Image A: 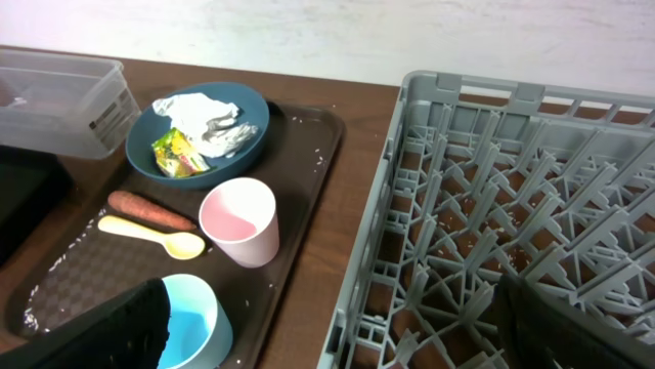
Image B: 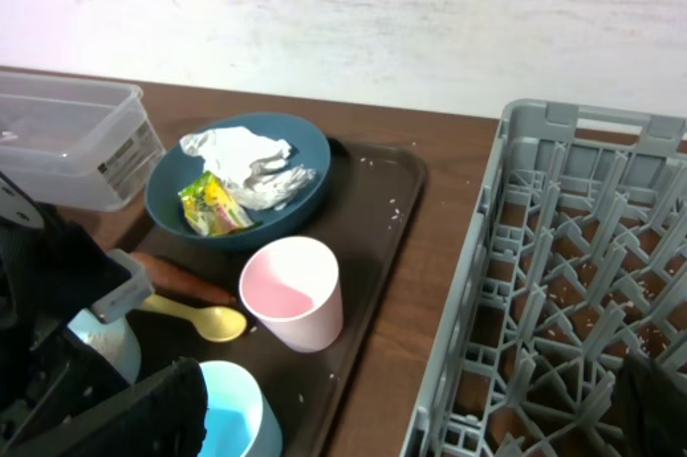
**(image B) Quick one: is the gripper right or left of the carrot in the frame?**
right

